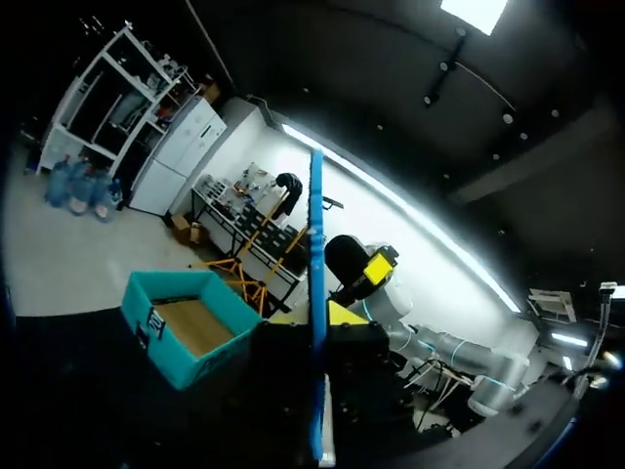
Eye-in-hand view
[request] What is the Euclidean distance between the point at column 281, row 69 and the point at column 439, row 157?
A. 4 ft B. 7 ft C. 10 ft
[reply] C
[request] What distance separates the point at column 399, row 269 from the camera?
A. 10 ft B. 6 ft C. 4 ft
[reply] A
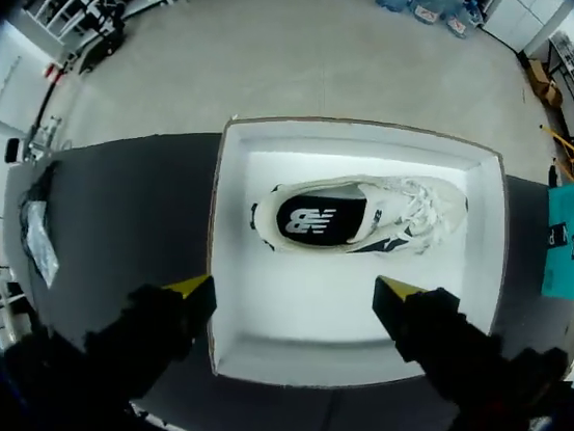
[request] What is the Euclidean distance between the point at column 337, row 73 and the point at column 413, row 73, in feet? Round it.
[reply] 2 ft.
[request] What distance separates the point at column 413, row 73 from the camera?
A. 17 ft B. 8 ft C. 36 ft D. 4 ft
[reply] D
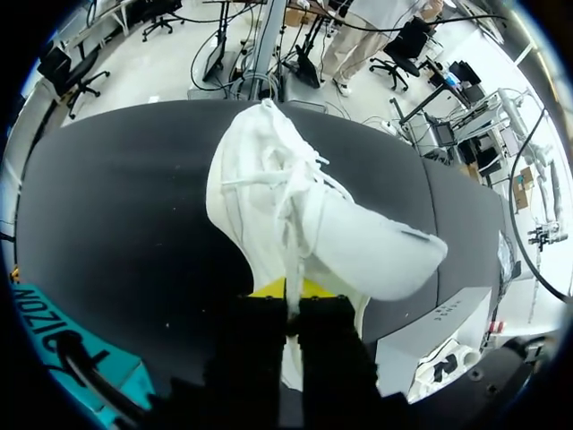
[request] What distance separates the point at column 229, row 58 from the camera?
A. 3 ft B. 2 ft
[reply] A
